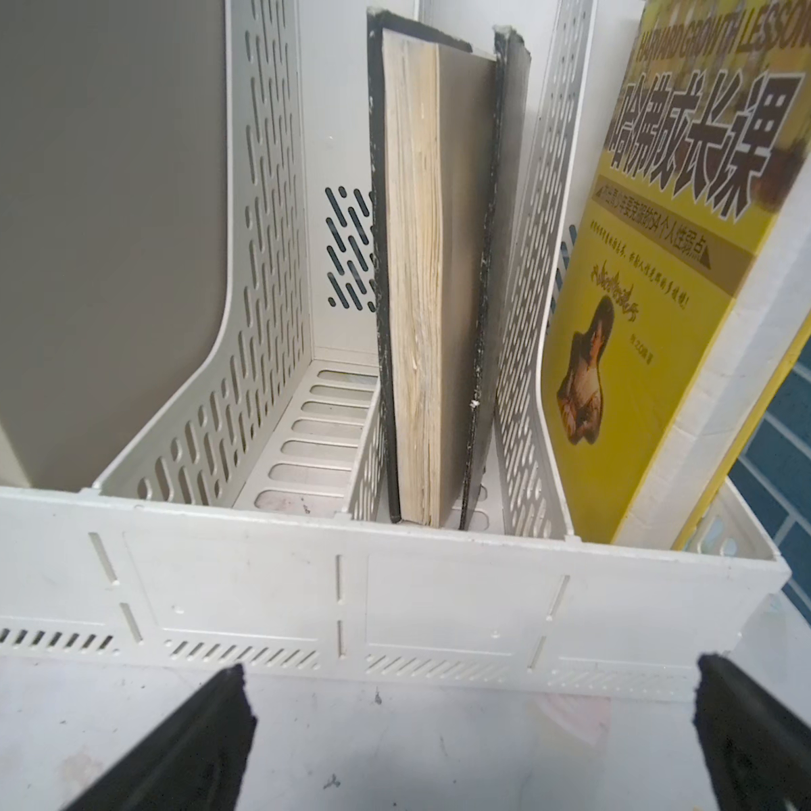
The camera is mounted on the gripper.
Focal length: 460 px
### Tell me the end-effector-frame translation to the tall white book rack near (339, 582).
Left by 47 mm, down by 42 mm, forward by 67 mm.

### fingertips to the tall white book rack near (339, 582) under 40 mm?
Nope.

